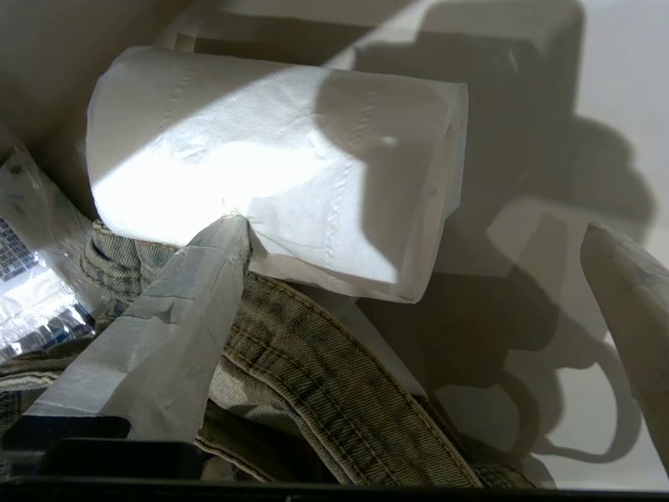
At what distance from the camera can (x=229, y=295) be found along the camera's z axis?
0.396 ft

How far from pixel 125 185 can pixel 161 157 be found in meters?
0.017

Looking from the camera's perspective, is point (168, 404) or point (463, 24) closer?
point (168, 404)

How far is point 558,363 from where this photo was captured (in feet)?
0.554

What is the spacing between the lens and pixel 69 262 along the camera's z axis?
0.198m

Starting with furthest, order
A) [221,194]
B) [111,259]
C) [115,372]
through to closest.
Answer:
1. [111,259]
2. [221,194]
3. [115,372]

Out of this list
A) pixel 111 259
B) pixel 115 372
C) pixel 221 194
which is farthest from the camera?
pixel 111 259

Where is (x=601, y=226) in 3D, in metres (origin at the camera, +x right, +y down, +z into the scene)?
(0.078, -0.007, 0.126)

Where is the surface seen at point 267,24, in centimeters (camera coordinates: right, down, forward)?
(-2.3, -7.8, 15.9)

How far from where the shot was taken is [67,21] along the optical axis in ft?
0.555

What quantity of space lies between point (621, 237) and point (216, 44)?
151 millimetres

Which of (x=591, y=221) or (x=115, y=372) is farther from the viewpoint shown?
(x=591, y=221)

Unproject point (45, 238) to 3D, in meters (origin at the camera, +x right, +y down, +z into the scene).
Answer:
(-0.119, -0.005, 0.196)

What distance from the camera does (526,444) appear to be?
7.53 inches

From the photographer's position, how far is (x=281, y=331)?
14.7 cm

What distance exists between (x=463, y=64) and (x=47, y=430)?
0.460 feet

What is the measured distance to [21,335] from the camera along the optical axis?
20.7 cm

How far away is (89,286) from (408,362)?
0.453 ft

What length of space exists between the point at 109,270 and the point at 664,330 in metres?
0.192

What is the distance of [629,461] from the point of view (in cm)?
17.5

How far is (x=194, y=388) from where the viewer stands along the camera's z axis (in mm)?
101

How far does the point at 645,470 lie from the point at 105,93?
0.246 metres

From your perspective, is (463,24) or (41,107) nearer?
(463,24)
